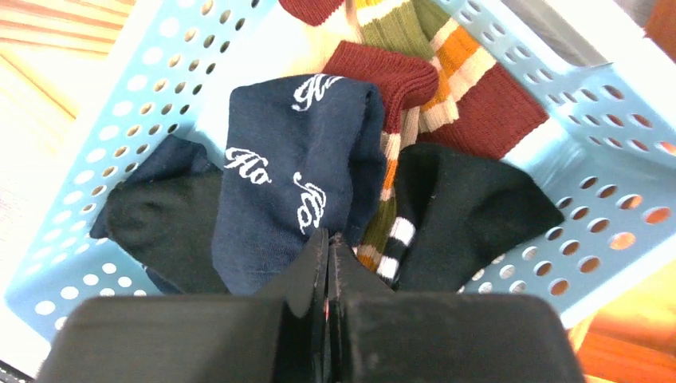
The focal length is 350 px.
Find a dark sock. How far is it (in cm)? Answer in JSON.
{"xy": [160, 217], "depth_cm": 20.5}
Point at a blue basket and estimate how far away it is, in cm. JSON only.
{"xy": [597, 157], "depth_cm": 17.4}
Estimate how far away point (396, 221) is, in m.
0.16
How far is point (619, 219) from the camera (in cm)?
14.3
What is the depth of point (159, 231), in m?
0.21
